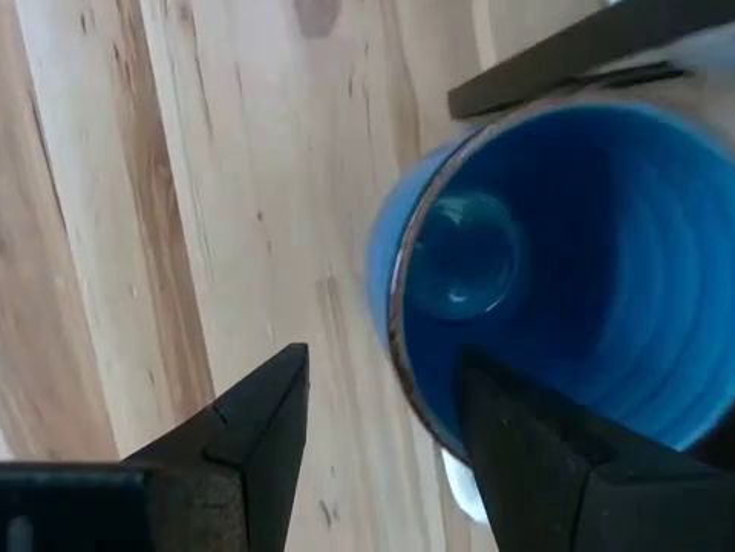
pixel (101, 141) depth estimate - 18 centimetres.
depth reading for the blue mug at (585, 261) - 16 centimetres.
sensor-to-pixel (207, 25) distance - 18 centimetres.
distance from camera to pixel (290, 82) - 19 centimetres.
